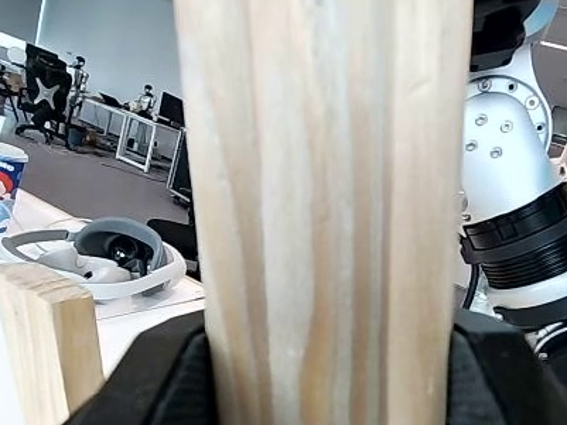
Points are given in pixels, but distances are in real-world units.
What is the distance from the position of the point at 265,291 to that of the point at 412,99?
0.039 metres

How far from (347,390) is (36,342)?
15.0 cm

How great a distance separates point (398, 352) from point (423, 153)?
0.033 metres

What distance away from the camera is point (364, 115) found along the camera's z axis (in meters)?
0.069

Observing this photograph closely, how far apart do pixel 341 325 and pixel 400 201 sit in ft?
0.074

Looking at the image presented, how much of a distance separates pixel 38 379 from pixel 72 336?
0.096ft

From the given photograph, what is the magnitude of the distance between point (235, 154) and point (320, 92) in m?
0.016

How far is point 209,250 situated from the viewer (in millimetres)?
73

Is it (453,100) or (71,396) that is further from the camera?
(71,396)

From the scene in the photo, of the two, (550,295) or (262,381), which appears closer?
(262,381)

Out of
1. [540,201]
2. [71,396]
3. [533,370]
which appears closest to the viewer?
[533,370]

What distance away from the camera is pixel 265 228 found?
0.070 m

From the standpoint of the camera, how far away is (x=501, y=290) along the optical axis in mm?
251

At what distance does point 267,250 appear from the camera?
7.0 centimetres

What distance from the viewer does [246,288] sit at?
71 mm

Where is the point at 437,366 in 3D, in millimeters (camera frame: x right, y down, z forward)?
(26, 26, 68)

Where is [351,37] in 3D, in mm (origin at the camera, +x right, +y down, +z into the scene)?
(11, -26, 70)

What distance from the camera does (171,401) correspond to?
0.060 meters

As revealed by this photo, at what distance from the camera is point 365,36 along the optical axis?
7.0 cm

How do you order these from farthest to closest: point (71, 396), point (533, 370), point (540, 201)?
point (540, 201)
point (71, 396)
point (533, 370)

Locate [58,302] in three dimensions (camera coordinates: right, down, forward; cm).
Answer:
(-8.1, 3.3, 16.1)

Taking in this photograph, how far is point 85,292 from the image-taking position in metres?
0.171

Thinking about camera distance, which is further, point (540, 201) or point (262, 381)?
point (540, 201)
